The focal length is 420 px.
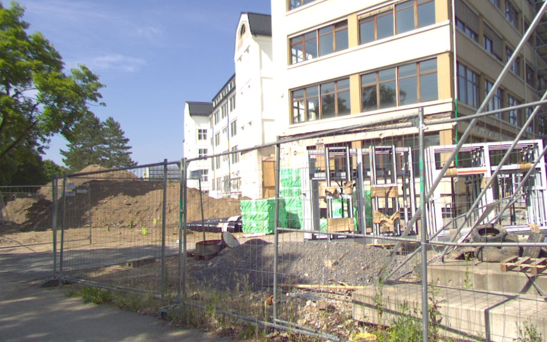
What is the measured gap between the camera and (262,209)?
16.4 m

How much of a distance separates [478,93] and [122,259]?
24611 mm

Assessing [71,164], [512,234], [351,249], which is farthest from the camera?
[71,164]

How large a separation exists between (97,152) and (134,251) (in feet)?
238

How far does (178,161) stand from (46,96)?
63.1 ft

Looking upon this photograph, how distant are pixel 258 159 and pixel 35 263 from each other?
32329mm

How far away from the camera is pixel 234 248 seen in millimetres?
8976

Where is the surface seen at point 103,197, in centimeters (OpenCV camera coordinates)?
(-907, 140, 2340)

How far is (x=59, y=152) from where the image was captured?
83.0 metres

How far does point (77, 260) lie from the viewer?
11.6 m

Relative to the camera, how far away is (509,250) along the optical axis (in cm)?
599

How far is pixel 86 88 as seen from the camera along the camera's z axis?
24.9 metres

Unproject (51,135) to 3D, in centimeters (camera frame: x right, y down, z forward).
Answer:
(-1115, -171, 2228)

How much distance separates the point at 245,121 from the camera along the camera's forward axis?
151ft

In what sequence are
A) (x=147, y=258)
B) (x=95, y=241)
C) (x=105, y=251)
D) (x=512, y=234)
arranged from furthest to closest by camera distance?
(x=95, y=241) > (x=105, y=251) > (x=147, y=258) > (x=512, y=234)

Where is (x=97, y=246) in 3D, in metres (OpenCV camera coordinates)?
(-5.90, 2.48, 14.69)

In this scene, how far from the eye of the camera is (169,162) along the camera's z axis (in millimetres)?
5857

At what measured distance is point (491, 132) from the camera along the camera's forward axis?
28.3 meters

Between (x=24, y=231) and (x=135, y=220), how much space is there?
5696mm

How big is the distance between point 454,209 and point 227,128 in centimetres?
6118

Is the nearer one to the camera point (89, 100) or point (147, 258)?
point (147, 258)

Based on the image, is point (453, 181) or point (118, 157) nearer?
point (453, 181)

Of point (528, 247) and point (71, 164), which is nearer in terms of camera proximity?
point (528, 247)
